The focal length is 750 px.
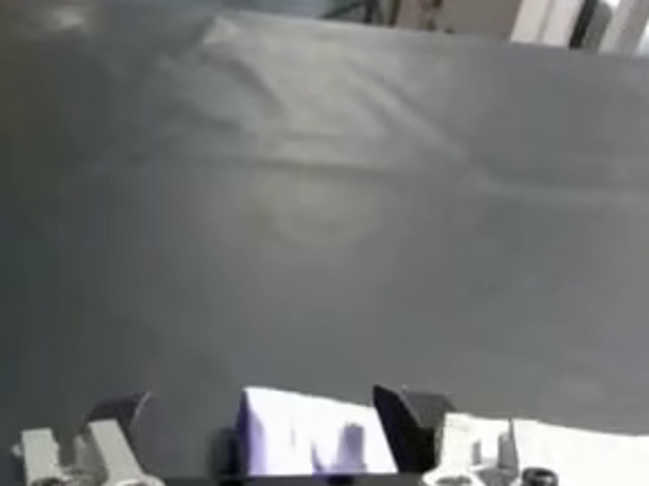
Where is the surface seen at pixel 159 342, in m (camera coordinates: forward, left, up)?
(0.272, 0.062, -0.037)

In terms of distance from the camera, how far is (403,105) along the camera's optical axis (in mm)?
457

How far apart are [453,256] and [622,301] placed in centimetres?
7.5

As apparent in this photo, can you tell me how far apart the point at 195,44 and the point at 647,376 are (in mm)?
324

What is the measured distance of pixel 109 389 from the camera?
9.88 inches

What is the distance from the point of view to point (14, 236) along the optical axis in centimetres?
30.3

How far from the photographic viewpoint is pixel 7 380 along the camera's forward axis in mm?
245

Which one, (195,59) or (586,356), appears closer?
(586,356)

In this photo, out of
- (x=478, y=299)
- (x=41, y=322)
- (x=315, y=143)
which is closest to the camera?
(x=41, y=322)

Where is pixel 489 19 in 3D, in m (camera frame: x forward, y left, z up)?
(1.487, -0.318, 0.438)

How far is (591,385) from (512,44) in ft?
1.092

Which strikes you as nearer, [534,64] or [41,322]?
[41,322]

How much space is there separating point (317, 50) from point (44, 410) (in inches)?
12.89

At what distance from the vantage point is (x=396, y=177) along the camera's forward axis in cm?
39.1

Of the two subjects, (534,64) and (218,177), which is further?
(534,64)

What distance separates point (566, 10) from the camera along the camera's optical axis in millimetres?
1367

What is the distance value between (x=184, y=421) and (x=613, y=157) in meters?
0.314

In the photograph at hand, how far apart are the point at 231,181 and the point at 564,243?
0.163m

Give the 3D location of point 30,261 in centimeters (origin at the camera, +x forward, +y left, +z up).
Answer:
(29.2, 12.0, -0.7)

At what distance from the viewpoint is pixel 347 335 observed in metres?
0.294

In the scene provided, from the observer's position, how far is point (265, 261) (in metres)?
0.320

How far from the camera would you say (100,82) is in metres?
0.415

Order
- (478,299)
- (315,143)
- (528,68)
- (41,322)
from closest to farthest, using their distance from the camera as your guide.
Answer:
(41,322) < (478,299) < (315,143) < (528,68)
